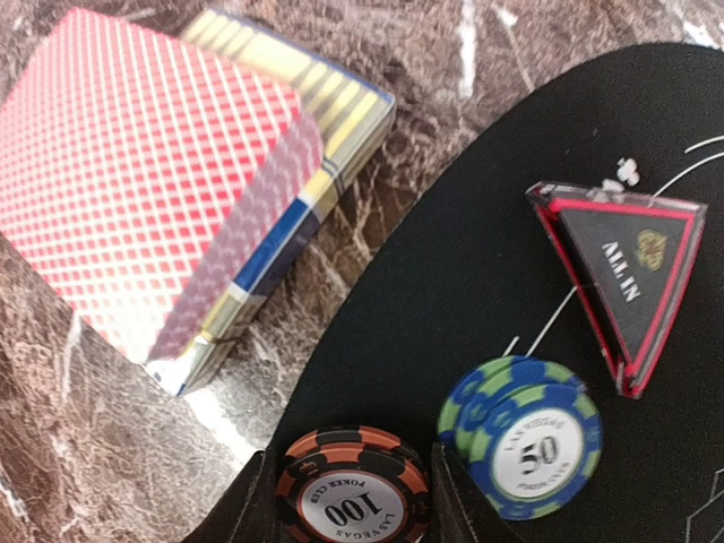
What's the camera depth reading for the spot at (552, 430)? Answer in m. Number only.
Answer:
0.086
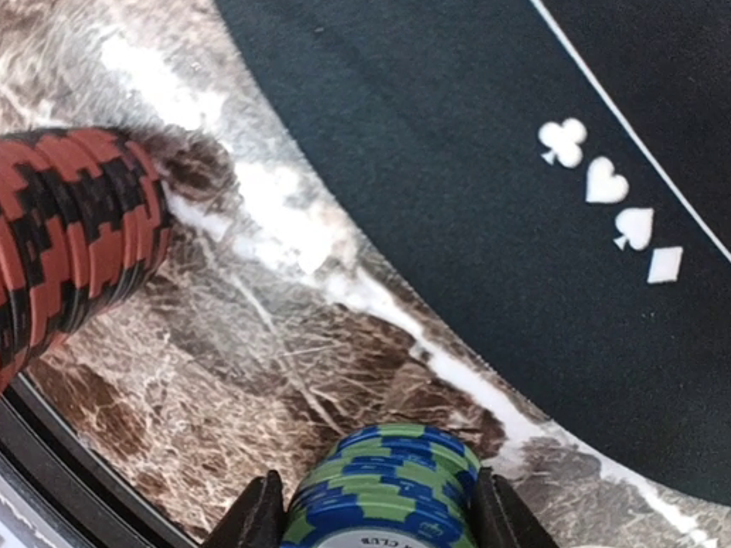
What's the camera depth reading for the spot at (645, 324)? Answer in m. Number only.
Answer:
0.087
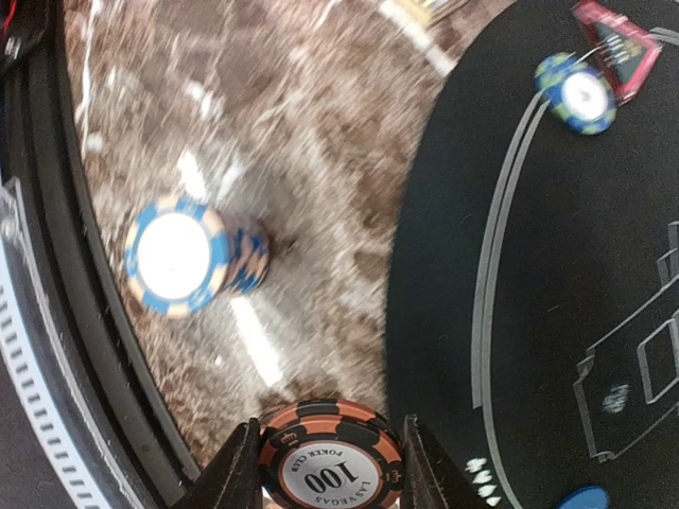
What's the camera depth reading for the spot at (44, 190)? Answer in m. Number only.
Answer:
0.176
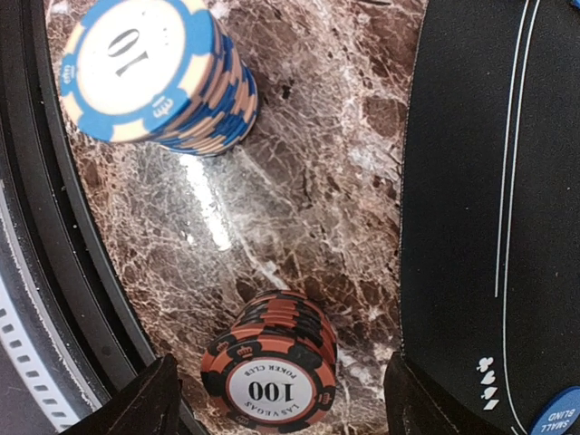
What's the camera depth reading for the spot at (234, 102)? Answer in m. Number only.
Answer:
0.082
